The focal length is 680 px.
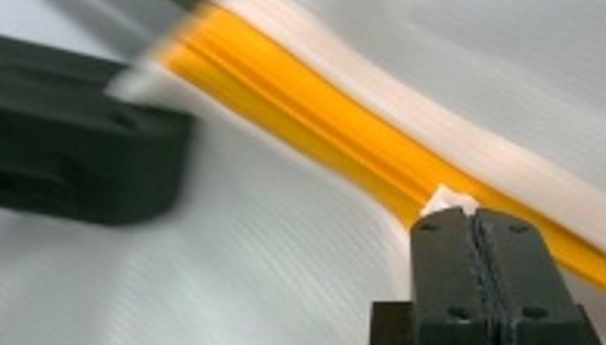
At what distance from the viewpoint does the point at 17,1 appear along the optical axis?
0.287 m

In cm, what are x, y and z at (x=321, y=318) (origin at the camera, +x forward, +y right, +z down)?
(11.6, 0.3, 2.5)

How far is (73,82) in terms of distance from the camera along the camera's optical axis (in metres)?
0.119

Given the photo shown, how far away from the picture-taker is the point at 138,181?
0.119 metres

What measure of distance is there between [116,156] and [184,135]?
0.51 inches

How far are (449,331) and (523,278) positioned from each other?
0.013 metres

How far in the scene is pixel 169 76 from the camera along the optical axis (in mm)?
123

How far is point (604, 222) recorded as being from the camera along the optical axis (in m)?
0.104

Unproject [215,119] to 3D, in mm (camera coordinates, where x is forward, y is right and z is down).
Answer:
(129, -15, -9)

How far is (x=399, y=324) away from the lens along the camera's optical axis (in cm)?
8.1

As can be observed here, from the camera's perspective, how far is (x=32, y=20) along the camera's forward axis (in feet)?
0.895

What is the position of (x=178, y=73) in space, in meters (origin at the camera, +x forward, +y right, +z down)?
(0.124, -0.021, -0.017)

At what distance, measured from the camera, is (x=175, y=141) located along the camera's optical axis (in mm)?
120

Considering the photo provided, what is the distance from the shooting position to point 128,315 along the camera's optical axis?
0.136m
